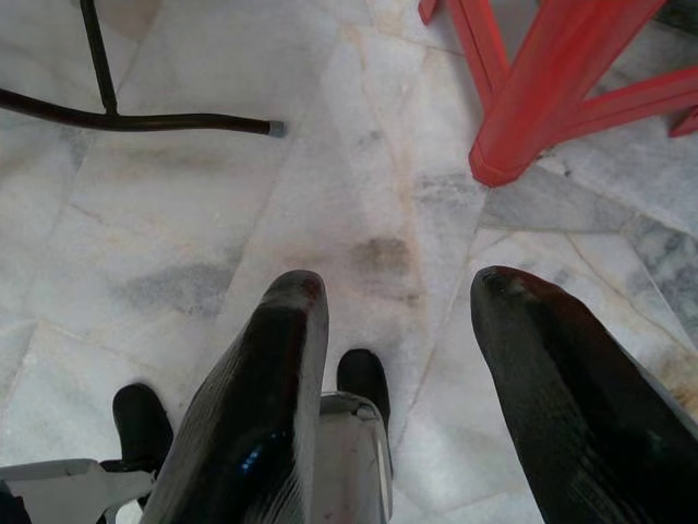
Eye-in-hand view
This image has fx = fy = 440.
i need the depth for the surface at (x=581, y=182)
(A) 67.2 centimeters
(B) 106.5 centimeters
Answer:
(A) 67.2 centimeters
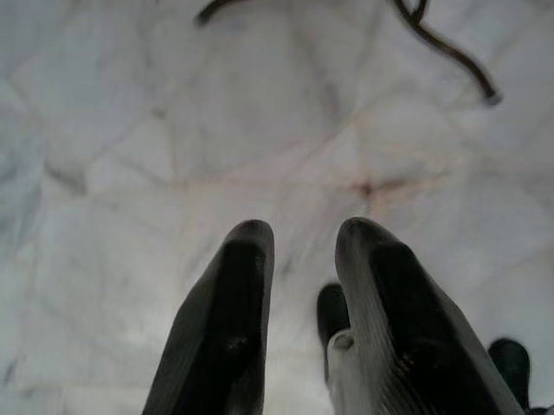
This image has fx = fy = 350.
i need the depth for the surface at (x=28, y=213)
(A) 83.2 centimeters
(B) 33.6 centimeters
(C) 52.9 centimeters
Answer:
(A) 83.2 centimeters
